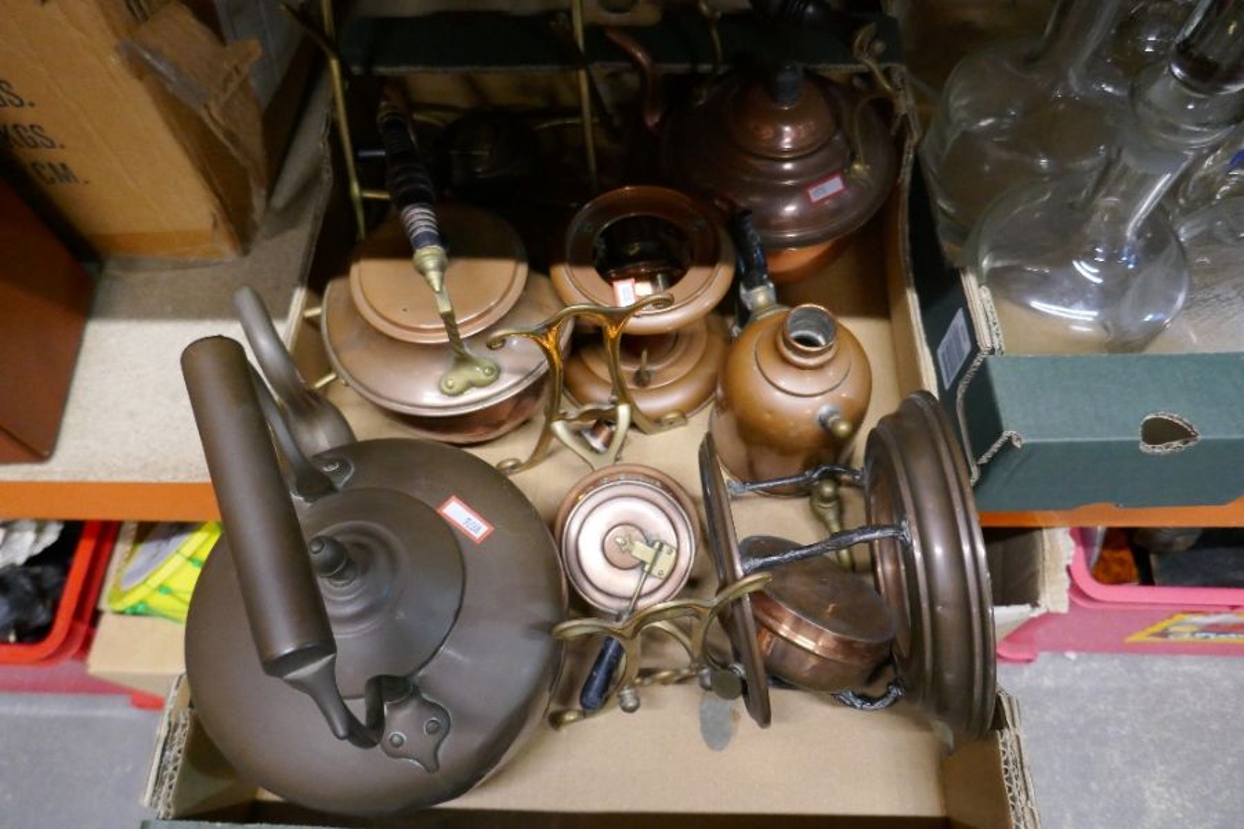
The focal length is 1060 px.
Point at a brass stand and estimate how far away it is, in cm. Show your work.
Pixel: (671, 629)
Edges: (549, 715), (770, 576)
Apparent size = √((770 - 549)² + (715 - 576)²) = 261 px
Real size ≈ 16.1 cm
Distance = focal length × real size / apparent size = 1060 × 16.1 / 261 = 65.4 cm
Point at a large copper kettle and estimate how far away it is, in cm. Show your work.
Pixel: (361, 603)
Edges: (216, 337), (465, 789)
Apparent size = √((465 - 216)² + (789 - 337)²) = 516 px
Real size ≈ 29.5 cm
Distance = focal length × real size / apparent size = 1060 × 29.5 / 516 = 60.6 cm
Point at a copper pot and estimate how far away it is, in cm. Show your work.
Pixel: (777, 155)
Edges: (608, 33), (879, 207)
Apparent size = √((879 - 608)² + (207 - 33)²) = 322 px
Real size ≈ 24.4 cm
Distance = focal length × real size / apparent size = 1060 × 24.4 / 322 = 80.3 cm
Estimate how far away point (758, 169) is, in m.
0.797
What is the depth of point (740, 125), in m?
0.794
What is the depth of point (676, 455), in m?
0.877
